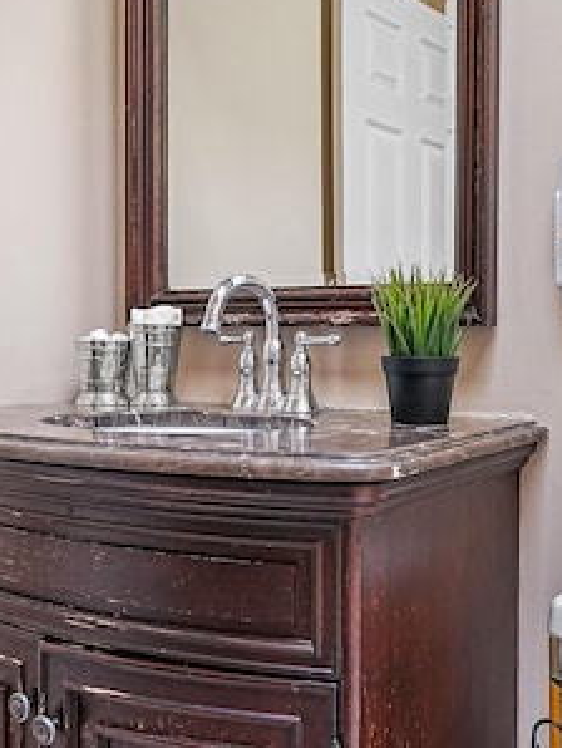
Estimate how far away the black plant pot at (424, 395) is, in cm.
109.4
